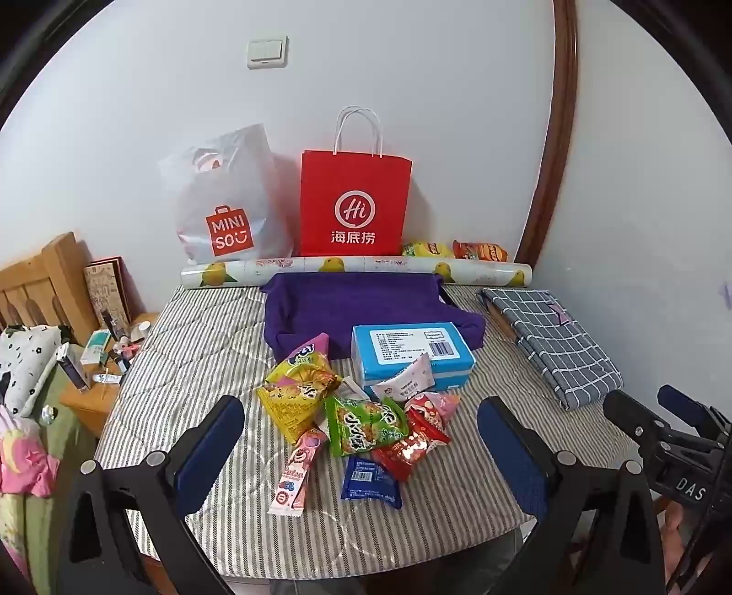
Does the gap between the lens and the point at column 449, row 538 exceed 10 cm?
Yes.
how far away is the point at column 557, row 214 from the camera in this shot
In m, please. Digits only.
0.647
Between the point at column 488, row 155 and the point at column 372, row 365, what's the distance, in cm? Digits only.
64.9
